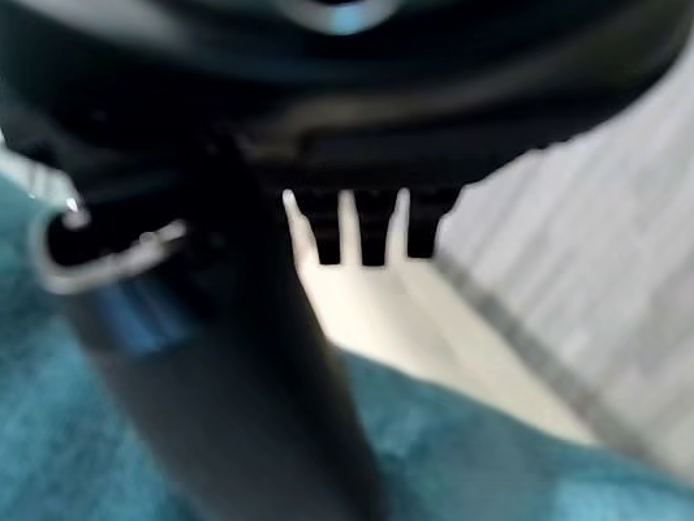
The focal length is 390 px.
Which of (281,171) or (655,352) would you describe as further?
(655,352)

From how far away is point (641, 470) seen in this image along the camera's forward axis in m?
0.146

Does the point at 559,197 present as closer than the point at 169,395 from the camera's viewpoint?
No

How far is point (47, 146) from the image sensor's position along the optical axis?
0.063 m

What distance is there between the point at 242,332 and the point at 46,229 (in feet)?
0.127

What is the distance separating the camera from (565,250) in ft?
2.611

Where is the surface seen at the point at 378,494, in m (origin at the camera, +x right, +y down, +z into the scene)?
(0.010, 0.073, 0.121)

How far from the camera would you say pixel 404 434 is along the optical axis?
5.60 inches

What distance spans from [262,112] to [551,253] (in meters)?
0.894

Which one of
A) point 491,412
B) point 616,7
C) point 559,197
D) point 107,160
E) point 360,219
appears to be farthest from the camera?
point 559,197

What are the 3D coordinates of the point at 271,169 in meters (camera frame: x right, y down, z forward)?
(-0.013, -0.015, 0.068)

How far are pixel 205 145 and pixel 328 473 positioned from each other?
80 mm

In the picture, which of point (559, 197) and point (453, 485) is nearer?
point (453, 485)

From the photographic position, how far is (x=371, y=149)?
60 mm

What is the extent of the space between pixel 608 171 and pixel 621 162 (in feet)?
0.086

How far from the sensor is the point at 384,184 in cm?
7.5

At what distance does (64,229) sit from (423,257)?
101 millimetres

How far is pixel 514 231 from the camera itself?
936 millimetres

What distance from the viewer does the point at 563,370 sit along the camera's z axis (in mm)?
737

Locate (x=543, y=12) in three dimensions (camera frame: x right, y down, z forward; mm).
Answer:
(22, -28, 43)

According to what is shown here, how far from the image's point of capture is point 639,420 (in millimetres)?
595

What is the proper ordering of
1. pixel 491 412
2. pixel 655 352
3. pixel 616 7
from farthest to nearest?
pixel 655 352 > pixel 491 412 > pixel 616 7

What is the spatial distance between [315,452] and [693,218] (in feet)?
2.491
